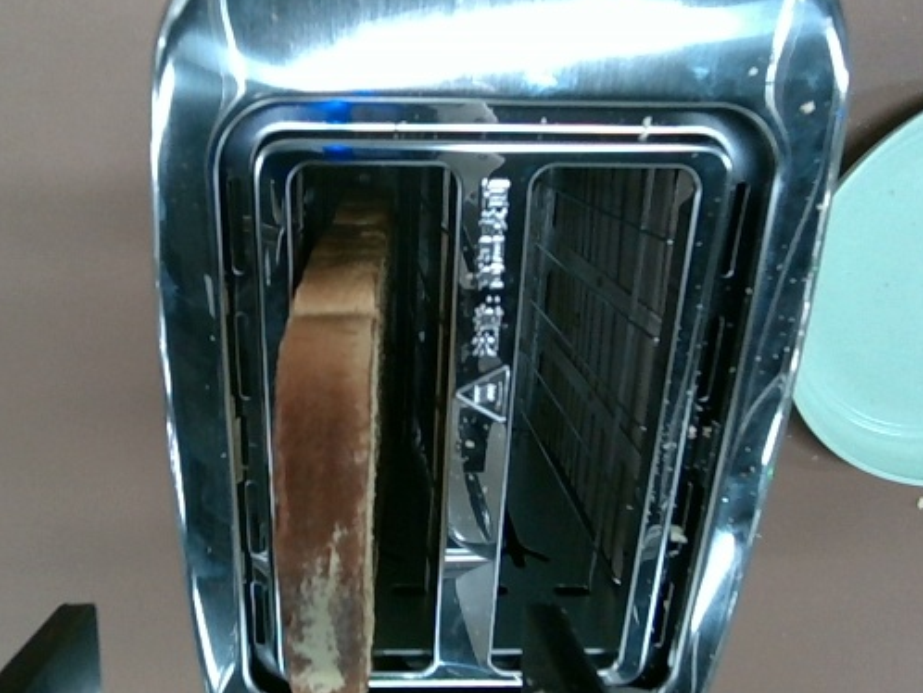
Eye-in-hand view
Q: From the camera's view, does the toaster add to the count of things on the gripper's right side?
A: Yes
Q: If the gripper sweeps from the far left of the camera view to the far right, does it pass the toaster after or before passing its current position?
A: After
